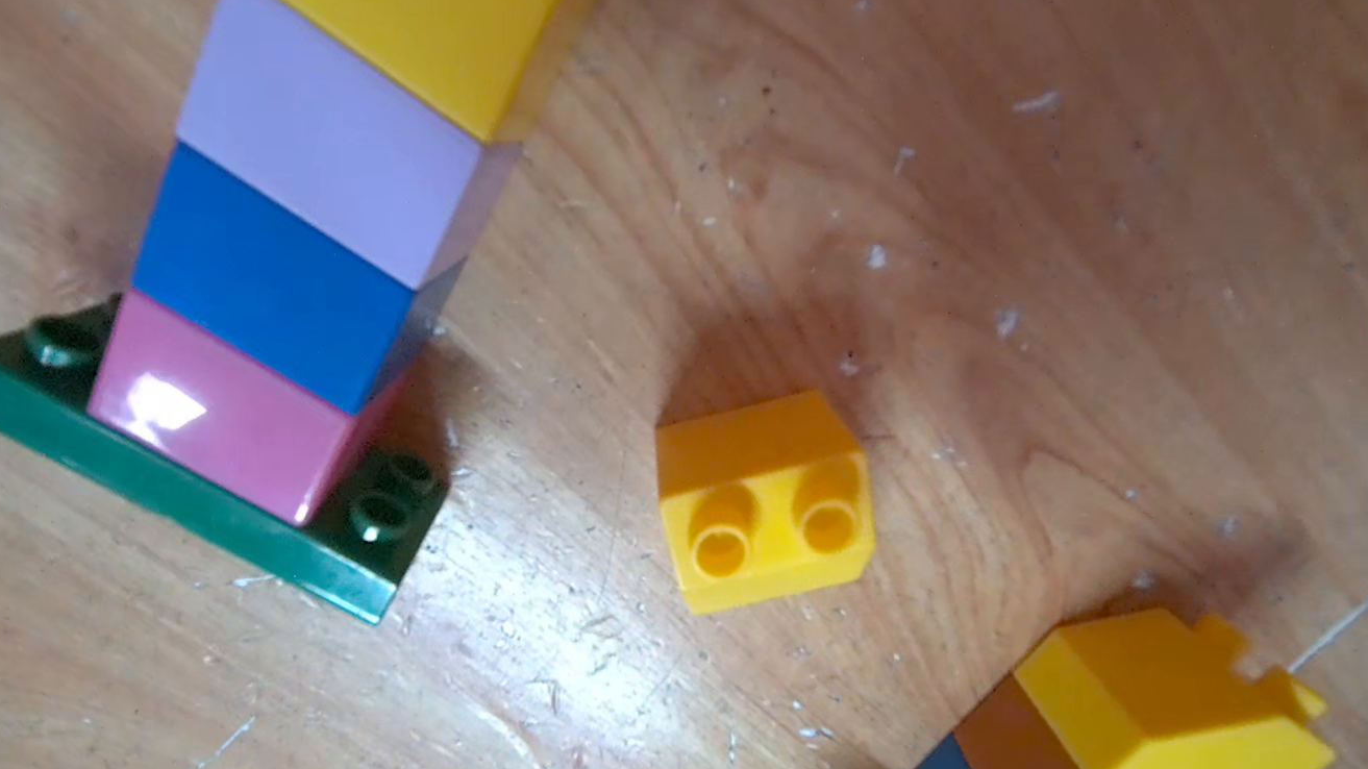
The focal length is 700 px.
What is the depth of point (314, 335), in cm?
9.3
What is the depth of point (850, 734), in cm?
16.1
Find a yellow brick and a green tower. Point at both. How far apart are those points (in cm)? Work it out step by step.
Yellow brick: pixel (764, 500), depth ≈ 10.7 cm
Green tower: pixel (274, 313), depth ≈ 9.2 cm
Offset across the image ≈ 7.1 cm
Depth offset = 10.7 - 9.2 = 1.5 cm
Straight-line distance = sqrt(offset across the image^2 + depth offset^2) = sqrt(7.1^2 + 1.5^2) = 7.3 cm
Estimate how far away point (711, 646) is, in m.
0.151
